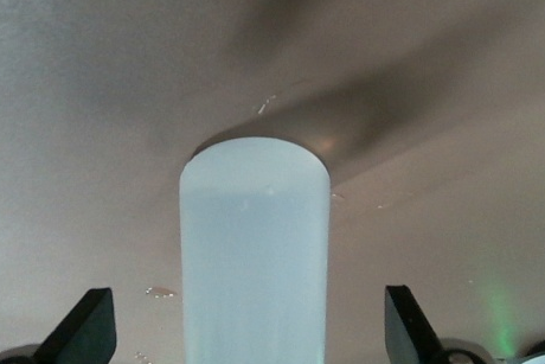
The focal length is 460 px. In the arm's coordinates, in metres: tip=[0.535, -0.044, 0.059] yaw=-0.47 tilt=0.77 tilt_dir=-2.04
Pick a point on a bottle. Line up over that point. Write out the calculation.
Bottle: at (255, 278)
Going straight down, the gripper lands at: (253, 218)
Error right in the picture ≈ 0.001 m
Error up in the picture ≈ -0.006 m
Picture right, in the arm's axes = (cos(yaw), sin(yaw)) = (cos(-0.47), sin(-0.47)) = (0.892, -0.453)
Picture up, in the arm's axes = (-sin(yaw), cos(yaw)) = (0.453, 0.892)
Move = error right × picture right + error up × picture up = 0.001 × (0.892, -0.453) + (-0.006) × (0.453, 0.892) = (-0.002, -0.006) m
New position = tip + move = (0.535, -0.044) + (-0.002, -0.006) = (0.533, -0.050) m
Length of the move = √((-0.002)² + (-0.006)²) = 0.006 m
Already lined up (within 0.02 m)? 0.006 < 0.02, so yes
